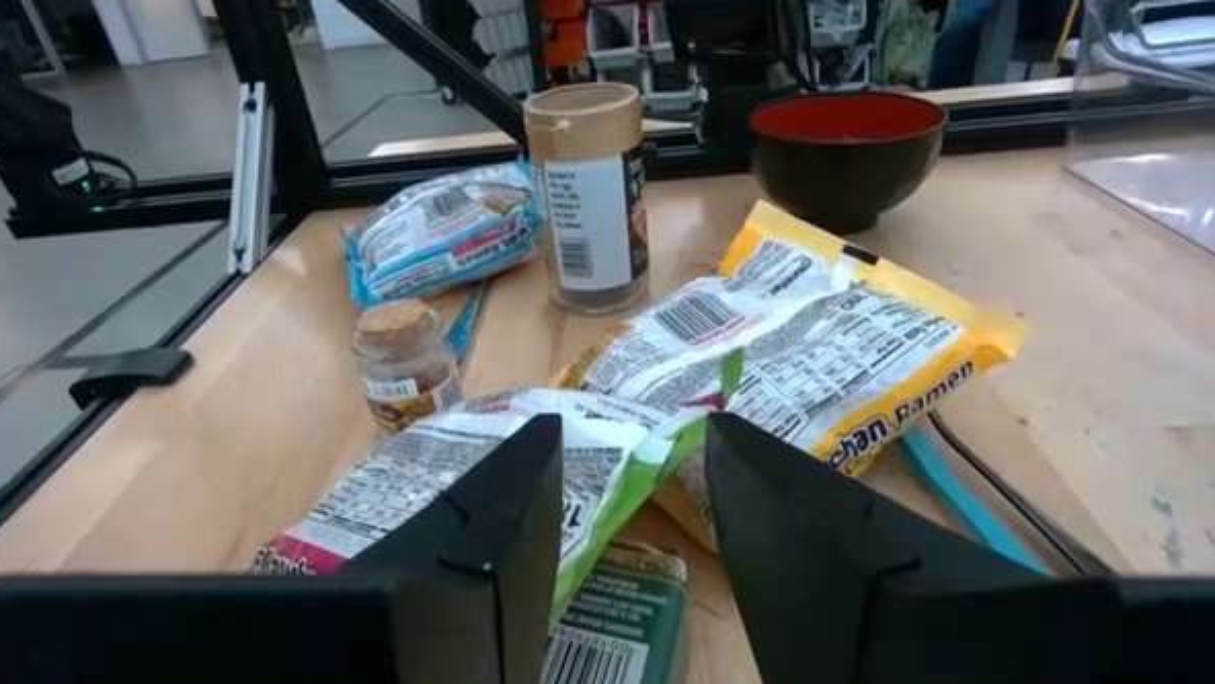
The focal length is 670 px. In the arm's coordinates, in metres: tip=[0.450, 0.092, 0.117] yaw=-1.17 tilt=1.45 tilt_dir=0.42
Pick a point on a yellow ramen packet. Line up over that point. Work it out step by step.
Yellow ramen packet: at (863, 342)
Going straight down, the gripper lands: below the image
Gap right in the image ≈ 0.085 m
Gap up in the image ≈ 0.117 m
Image right, in the arm's axes = (cos(yaw), sin(yaw)) = (cos(-1.17), sin(-1.17)) = (0.390, -0.921)
Image up, in the arm's axes = (-sin(yaw), cos(yaw)) = (0.921, 0.390)
Move = gap right × image right + gap up × image up = 0.085 × (0.390, -0.921) + 0.117 × (0.921, 0.390) = (0.141, -0.033) m
Target = tip + move = (0.450, 0.092) + (0.141, -0.033) = (0.591, 0.059) m
Distance to move = √(0.141² + (-0.033)²) = 0.145 m
Lined up before moving (within 0.02 m)? 0.145 ≥ 0.02, so no
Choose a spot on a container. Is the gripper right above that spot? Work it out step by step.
Container: at (585, 116)
Going straight down, the gripper lands: below the image
Gap right in the image ≈ -0.003 m
Gap up in the image ≈ 0.232 m
Image right, in the arm's axes = (cos(yaw), sin(yaw)) = (cos(-1.17), sin(-1.17)) = (0.390, -0.921)
Image up, in the arm's axes = (-sin(yaw), cos(yaw)) = (0.921, 0.390)
Move = gap right × image right + gap up × image up = -0.003 × (0.390, -0.921) + 0.232 × (0.921, 0.390) = (0.213, 0.093) m
Target = tip + move = (0.450, 0.092) + (0.213, 0.093) = (0.663, 0.185) m
Distance to move = √(0.213² + 0.093²) = 0.232 m
Lined up (within 0.02 m)? 0.232 ≥ 0.02, so no
